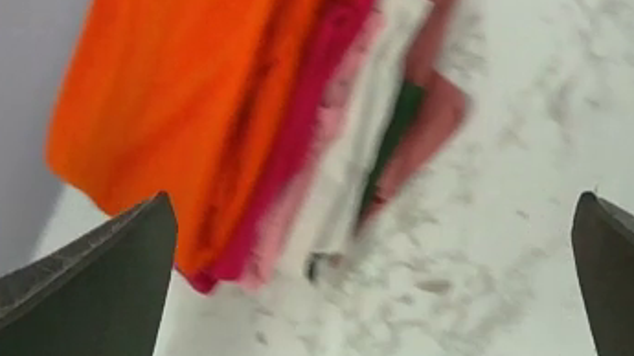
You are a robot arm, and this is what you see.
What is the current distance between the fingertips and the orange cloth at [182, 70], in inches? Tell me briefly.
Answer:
Around 14.0 inches to the orange cloth at [182, 70].
